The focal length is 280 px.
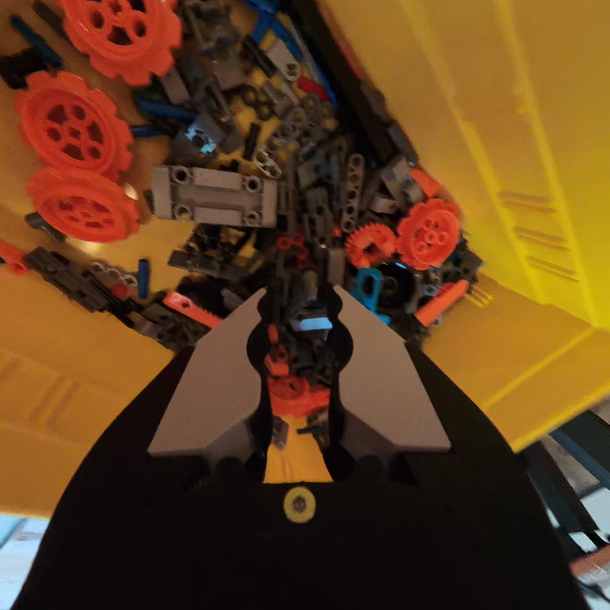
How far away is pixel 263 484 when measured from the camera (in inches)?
2.08

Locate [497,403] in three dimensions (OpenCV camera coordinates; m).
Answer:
(0.113, 0.058, 0.160)

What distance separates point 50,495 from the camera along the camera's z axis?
97mm

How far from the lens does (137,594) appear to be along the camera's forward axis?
0.039 m

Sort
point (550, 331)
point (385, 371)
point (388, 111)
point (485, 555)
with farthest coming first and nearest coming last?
point (550, 331), point (388, 111), point (385, 371), point (485, 555)

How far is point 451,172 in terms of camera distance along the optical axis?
0.139 m

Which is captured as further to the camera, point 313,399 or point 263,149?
point 313,399

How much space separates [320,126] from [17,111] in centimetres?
12.0

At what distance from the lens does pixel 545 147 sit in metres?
0.093

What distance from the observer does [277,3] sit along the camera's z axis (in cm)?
11.4

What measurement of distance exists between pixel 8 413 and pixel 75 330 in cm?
4.8

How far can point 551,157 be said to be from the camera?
3.68 inches

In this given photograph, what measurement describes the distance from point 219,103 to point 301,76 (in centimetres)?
3.9

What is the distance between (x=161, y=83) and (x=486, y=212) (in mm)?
161

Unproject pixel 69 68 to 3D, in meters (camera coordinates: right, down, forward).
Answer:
(-0.094, -0.094, 0.113)

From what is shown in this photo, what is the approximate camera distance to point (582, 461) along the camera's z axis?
10.76 inches

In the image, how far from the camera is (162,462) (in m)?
0.060

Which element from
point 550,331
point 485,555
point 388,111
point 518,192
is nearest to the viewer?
point 485,555

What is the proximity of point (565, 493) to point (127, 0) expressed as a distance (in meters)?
1.722

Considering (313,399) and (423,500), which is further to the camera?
(313,399)

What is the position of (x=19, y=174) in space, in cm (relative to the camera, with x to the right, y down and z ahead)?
(-12.8, -5.8, 12.6)

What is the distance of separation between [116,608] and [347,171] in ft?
0.535

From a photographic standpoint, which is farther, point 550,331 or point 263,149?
point 550,331
